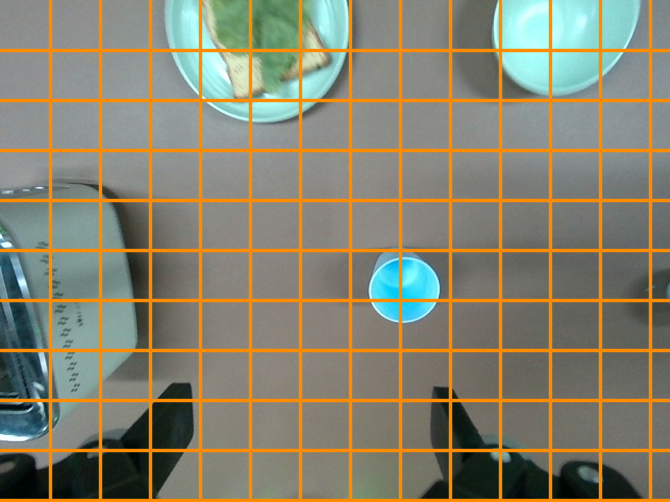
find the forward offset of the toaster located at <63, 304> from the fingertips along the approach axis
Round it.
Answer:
About 25 cm.
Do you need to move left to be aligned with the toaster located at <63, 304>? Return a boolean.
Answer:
True
